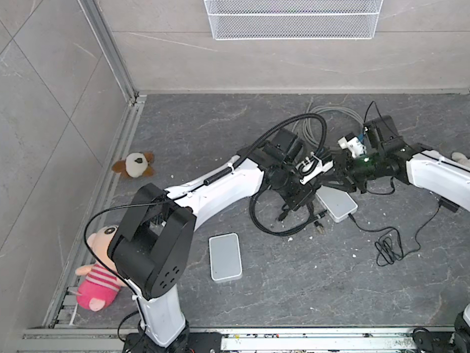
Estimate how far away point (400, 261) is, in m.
0.875
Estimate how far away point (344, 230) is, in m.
0.925
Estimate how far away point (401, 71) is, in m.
1.207
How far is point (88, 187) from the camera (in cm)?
104.8
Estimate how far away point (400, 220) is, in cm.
94.9
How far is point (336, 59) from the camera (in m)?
1.176
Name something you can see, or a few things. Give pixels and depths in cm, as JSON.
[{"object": "brown white plush toy", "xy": [136, 165], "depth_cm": 101.9}]
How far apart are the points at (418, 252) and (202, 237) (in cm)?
53.7
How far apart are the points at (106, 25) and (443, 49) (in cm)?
102.9
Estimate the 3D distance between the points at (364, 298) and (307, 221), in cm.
22.0
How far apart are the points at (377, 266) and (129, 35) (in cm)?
95.4
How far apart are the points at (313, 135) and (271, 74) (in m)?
0.260
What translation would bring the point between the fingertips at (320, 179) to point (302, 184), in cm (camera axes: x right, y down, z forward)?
-4.7, -0.2, -9.1
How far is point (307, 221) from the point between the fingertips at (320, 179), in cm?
12.6
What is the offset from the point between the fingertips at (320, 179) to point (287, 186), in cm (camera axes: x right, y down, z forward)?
-8.0, -0.4, -12.4
